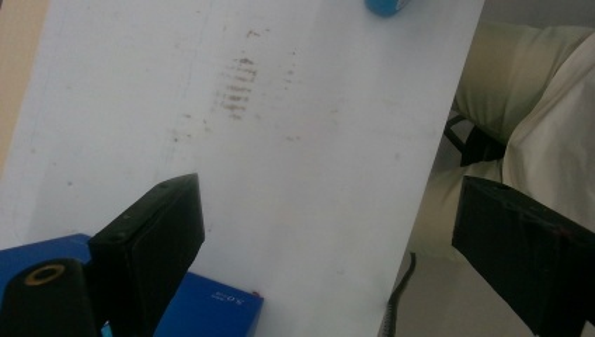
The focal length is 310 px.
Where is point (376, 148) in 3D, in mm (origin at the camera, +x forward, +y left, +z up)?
(342, -88, 23)

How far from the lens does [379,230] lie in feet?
1.120

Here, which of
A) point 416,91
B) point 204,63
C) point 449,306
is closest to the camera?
point 416,91

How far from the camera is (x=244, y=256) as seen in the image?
35.6cm

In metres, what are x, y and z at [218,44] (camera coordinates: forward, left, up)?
(0.359, 0.094, 0.147)

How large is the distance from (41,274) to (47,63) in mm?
444

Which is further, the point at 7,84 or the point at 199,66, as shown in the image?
the point at 7,84

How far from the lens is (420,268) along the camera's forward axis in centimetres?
101.1

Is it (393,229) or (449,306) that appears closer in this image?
(393,229)

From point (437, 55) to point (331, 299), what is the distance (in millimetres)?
298

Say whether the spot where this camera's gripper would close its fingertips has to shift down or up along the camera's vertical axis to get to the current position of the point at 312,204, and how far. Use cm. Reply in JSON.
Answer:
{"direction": "down", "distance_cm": 3.3}

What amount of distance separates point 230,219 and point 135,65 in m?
0.221

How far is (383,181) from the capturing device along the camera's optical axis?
0.341 m

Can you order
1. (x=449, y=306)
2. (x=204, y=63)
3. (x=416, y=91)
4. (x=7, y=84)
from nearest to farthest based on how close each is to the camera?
(x=416, y=91) → (x=204, y=63) → (x=7, y=84) → (x=449, y=306)

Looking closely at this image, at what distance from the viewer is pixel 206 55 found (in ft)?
1.181

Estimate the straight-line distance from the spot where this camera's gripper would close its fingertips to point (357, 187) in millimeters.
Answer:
237

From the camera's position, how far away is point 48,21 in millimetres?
379

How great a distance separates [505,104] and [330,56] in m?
0.296

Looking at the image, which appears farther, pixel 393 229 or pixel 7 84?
pixel 7 84

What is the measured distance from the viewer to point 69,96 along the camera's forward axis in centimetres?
37.7

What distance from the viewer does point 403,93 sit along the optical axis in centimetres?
33.9

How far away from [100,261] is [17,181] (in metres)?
0.453

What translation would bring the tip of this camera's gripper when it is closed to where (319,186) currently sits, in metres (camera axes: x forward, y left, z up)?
(0.234, -0.015, -0.012)

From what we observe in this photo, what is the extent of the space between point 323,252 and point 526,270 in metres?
0.291

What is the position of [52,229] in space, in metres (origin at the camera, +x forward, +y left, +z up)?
(0.381, 0.310, -0.076)

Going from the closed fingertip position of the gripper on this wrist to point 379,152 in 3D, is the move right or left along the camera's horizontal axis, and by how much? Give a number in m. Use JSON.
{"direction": "right", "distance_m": 0.082}

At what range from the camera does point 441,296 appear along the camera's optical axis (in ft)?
3.308
